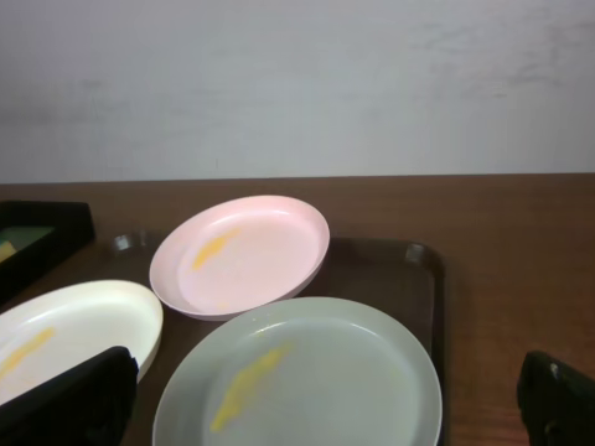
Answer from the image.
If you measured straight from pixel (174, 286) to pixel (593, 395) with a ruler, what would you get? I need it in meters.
0.387 metres
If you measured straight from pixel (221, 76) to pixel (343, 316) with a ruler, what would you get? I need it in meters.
0.431 metres
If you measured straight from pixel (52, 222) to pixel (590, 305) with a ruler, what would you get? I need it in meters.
0.645 metres
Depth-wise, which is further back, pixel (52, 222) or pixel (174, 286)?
pixel (52, 222)
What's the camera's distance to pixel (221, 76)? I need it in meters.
0.605 metres
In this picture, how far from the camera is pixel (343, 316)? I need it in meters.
0.332 metres
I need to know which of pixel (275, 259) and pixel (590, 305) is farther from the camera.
pixel (275, 259)
